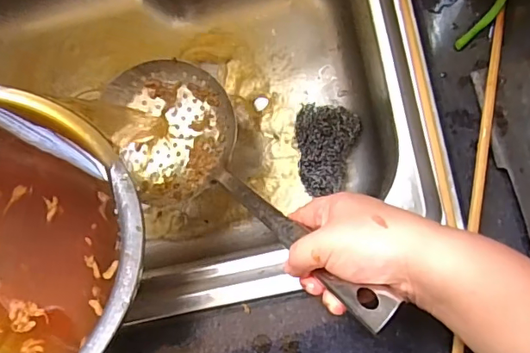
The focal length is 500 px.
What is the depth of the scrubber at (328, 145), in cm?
54.3
